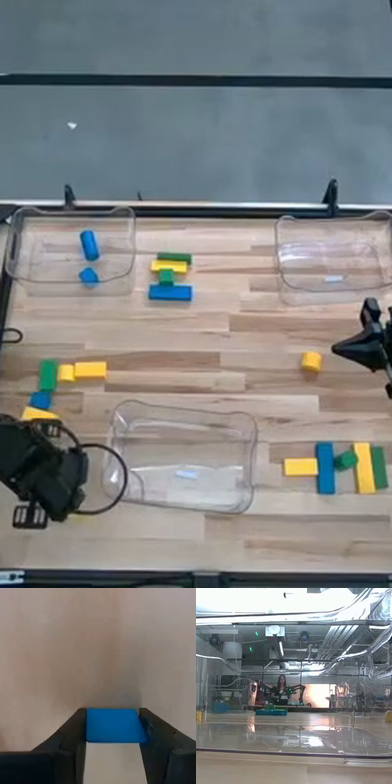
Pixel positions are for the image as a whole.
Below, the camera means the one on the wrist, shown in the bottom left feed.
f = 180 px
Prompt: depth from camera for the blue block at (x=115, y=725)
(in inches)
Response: Looks like 4 inches.

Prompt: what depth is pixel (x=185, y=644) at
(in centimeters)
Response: About 11 centimeters.

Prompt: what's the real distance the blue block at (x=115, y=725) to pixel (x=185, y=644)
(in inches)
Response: Estimated: 3 inches.

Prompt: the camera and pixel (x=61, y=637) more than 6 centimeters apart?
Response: Yep

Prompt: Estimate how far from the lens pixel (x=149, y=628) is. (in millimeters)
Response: 103 millimeters from the camera.

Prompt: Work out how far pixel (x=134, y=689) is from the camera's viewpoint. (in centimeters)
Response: It's about 12 centimeters away.

